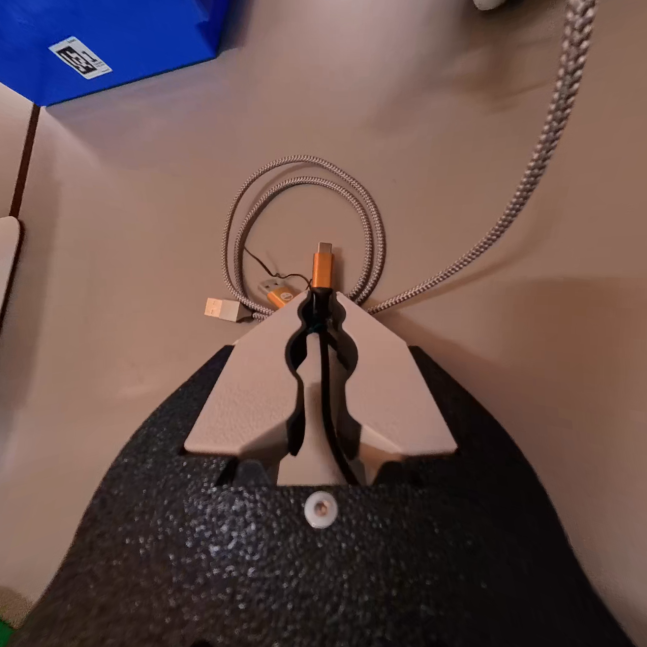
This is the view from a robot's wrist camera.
What's the distance to the desk at [455, 349] from the camera position?
~13.4 cm

Is the spot at [484, 417] less than 9 cm away from where the picture was taken? True or false?
True

i need the depth for the spot at [205, 453]
~6.3 cm

What is the distance between the camera and the spot at [154, 87]?
~25.4 cm

